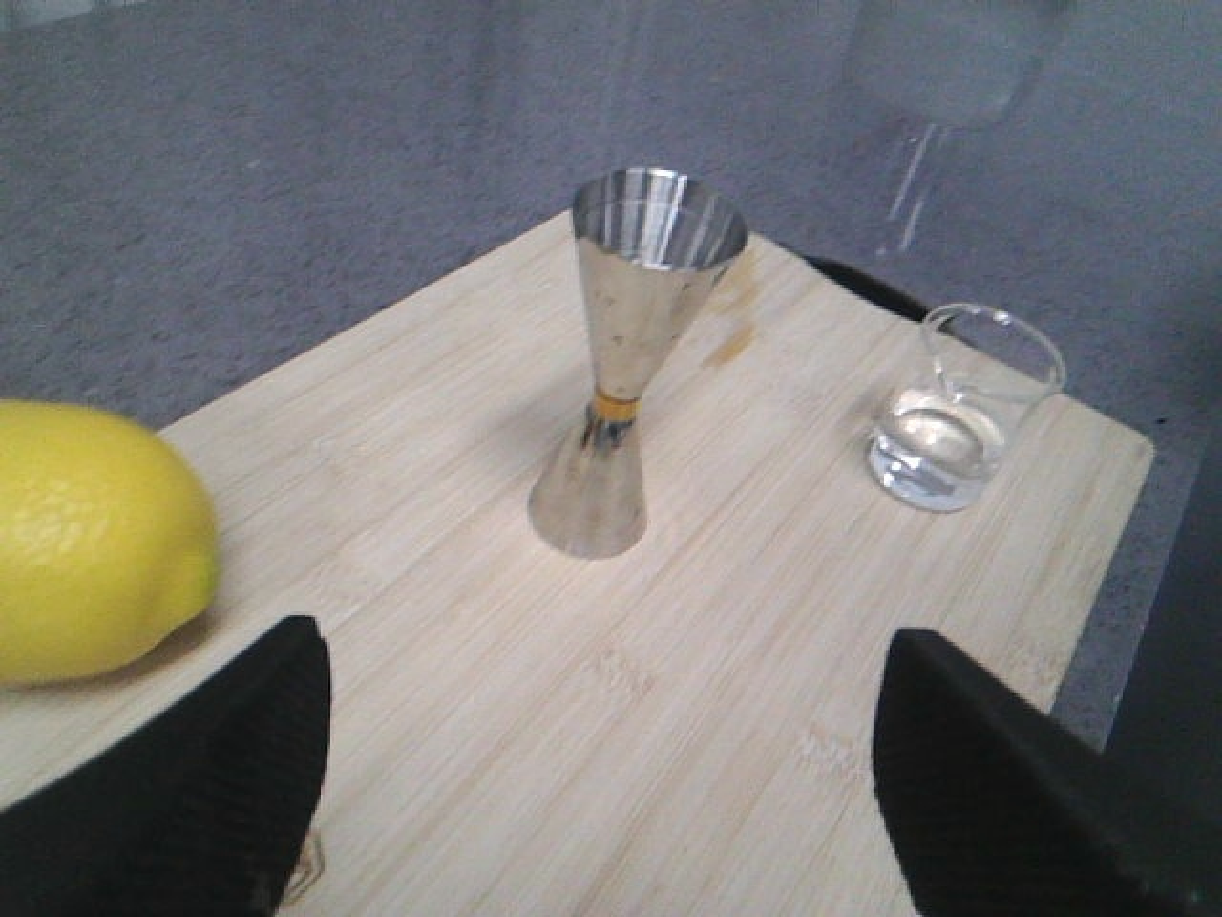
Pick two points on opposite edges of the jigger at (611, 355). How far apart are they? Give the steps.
Real size ≈ 12.3 cm
Opposite edges: (546, 541), (677, 172)
Apparent size = √((677 − 546)² + (541 − 172)²) = 392 px
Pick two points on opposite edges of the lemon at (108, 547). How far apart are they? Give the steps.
Real size ≈ 6.2 cm
Opposite edges: (108, 413), (108, 669)
Apparent size = 669 − 413 = 256 px
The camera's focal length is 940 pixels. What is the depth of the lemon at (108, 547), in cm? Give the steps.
Distance = focal length × real size ÷ apparent size = 940 × 6.2 ÷ 256 = 22.8 cm
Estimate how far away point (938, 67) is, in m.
0.722
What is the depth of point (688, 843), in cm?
24.3
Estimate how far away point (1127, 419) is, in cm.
44.0
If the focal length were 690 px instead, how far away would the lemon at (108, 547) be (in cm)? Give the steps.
Distance = focal length × real size ÷ apparent size = 690 × 6.2 ÷ 256 = 16.7 cm
